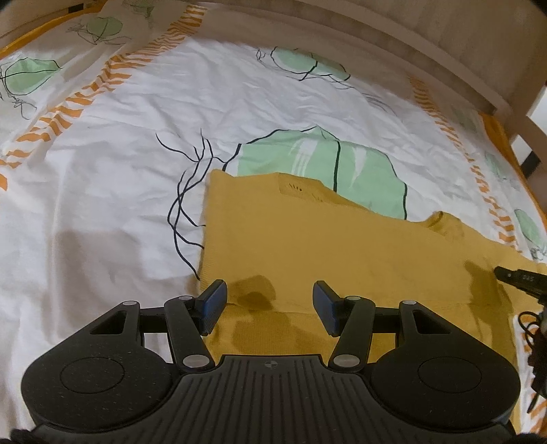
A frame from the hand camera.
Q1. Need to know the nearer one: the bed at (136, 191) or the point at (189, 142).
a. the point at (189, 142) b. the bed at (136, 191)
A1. b.

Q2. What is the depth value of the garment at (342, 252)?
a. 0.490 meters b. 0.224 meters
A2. b.

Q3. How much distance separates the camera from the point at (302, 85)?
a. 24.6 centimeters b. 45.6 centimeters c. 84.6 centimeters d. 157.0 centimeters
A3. b.

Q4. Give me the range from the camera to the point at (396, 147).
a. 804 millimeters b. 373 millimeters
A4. b.

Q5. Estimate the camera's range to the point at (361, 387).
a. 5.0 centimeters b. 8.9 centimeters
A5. a.

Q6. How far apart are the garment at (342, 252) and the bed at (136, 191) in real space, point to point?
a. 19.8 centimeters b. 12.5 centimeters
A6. a.

